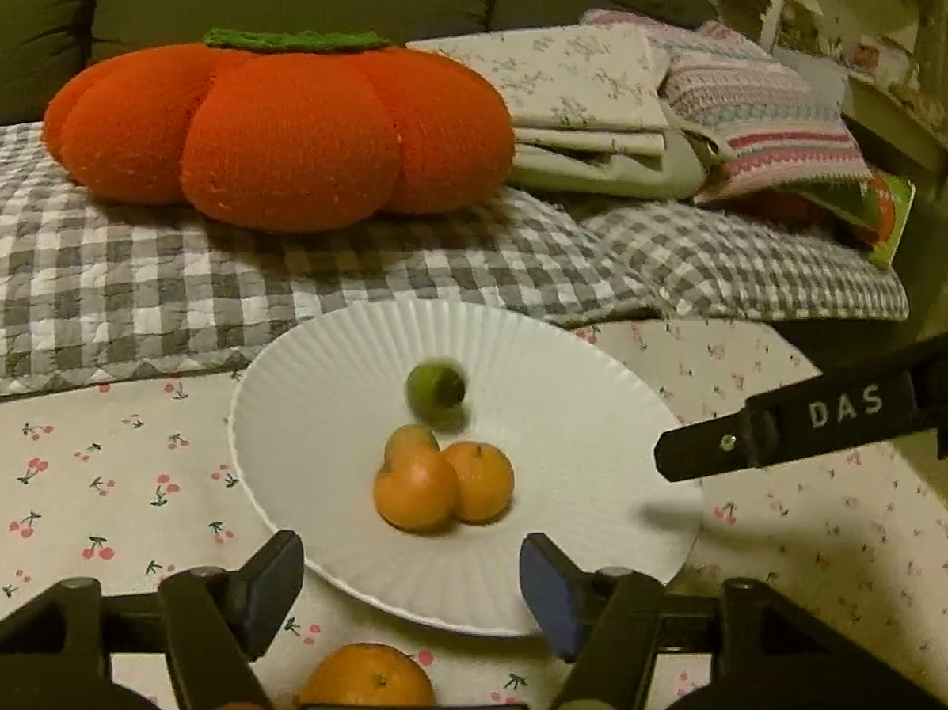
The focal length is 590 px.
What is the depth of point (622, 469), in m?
0.277
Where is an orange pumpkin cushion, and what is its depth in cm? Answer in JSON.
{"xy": [278, 127], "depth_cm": 29.5}
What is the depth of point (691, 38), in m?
0.633
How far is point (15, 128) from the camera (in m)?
0.543
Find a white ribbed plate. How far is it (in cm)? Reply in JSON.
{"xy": [579, 388], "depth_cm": 31.6}
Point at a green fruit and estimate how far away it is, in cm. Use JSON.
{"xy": [436, 386], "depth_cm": 28.9}
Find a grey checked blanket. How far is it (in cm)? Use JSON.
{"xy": [24, 285], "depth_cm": 28.4}
